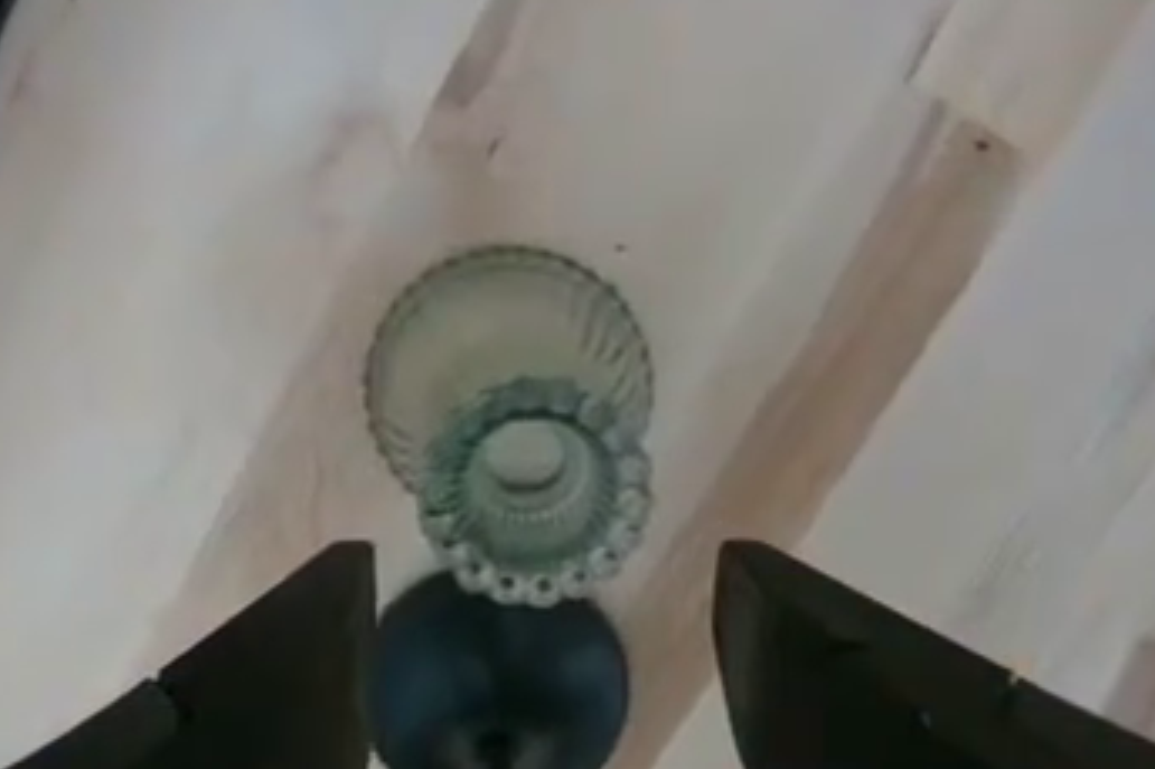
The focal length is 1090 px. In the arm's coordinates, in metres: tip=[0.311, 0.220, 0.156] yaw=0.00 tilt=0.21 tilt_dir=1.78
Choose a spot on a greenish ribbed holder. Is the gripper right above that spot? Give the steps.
Greenish ribbed holder: pixel (538, 404)
Going straight down, the gripper lands at: (535, 465)
Offset right in the picture ~ 0.000 m
Offset up in the picture ~ 0.011 m
Picture right, in the arm's axes = (cos(yaw), sin(yaw)) = (cos(0.00), sin(0.00)) = (1.000, 0.000)
Picture up, in the arm's axes = (-sin(yaw), cos(yaw)) = (0.000, 1.000)
Move = offset right * picture right + offset up * picture up = 0.000 * (1.000, 0.000) + 0.011 * (0.000, 1.000) = (0.000, 0.011) m
Target = tip + move = (0.311, 0.220) + (0.000, 0.011) = (0.311, 0.231) m
Length of the move = sqrt(0.000**2 + 0.011**2) = 0.011 m
Lined up (within 0.02 m)? 0.011 < 0.02, so yes
